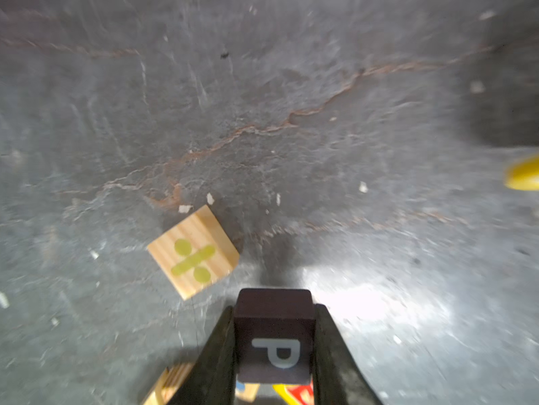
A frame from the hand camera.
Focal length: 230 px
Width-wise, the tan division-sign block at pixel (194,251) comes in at 3.3 cm.
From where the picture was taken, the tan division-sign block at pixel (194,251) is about 10.2 cm away.
